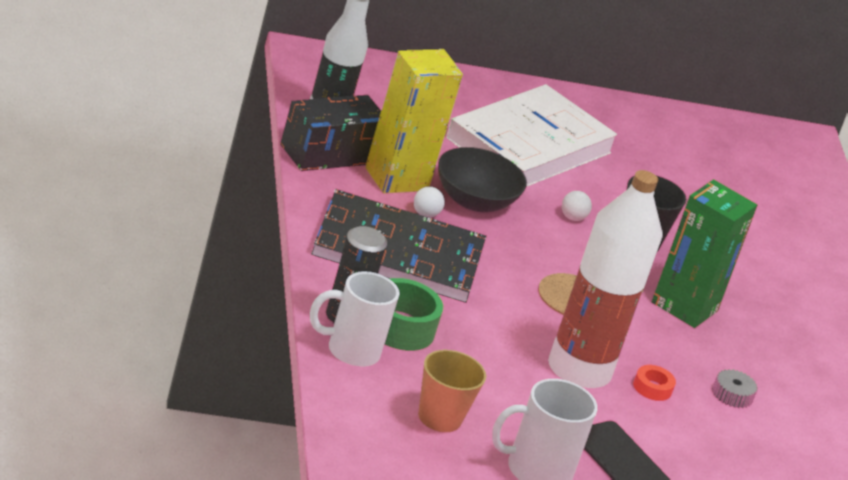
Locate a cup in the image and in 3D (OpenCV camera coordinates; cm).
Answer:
(449,389), at (3.2, 18.7, 373.9)

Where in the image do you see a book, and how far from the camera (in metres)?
(409, 243), 4.093 metres

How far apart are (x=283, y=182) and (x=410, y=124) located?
0.642 feet

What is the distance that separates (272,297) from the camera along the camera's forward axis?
4.790 m

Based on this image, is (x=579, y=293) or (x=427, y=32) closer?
(x=579, y=293)

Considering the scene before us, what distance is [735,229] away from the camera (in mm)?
4049

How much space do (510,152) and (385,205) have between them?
257 mm

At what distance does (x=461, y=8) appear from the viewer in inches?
177.57

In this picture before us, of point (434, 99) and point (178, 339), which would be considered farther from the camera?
point (178, 339)

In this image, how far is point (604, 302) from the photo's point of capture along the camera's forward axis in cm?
387.3

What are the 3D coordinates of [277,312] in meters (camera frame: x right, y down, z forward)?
(-0.236, 0.117, 4.808)

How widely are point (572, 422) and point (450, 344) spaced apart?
317 millimetres

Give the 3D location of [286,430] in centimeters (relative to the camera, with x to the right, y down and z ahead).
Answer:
(-22.7, 31.4, 493.3)

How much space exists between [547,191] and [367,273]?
1.778 feet

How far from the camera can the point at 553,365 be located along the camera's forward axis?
3.960 meters

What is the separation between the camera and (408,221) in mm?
4137

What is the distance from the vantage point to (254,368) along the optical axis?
191.70 inches

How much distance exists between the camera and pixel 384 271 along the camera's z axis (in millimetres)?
4039

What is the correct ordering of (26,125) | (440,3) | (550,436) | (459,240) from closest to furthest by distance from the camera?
(550,436)
(459,240)
(440,3)
(26,125)
